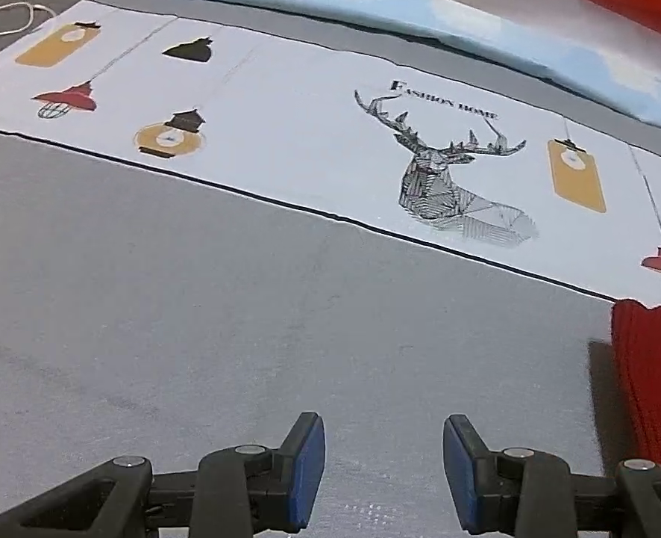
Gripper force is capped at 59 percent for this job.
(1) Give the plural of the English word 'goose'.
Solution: Geese
(2) Next, the distance between the spot at (413, 47) and the spot at (233, 205). Give it in centimetres. Format: JSON
Solution: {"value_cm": 43.0}
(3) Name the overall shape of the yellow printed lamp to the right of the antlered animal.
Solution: A rounded rectangle
(4) Work out how far the spot at (29, 186) is from the camera's viewpoint. Give it in centimetres. Format: JSON
Solution: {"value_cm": 41.3}
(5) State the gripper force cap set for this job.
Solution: The gripper force is capped at 59 percent.
(6) how far is the spot near (477, 1) from the grey bed sheet near (105, 315) in real life
Give it in centimetres. Format: JSON
Solution: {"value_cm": 74.1}
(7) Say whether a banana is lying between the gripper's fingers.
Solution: No, there isn't one
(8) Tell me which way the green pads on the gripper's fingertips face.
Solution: The fingertip pads are blue rather than green, and they face inward toward each other.
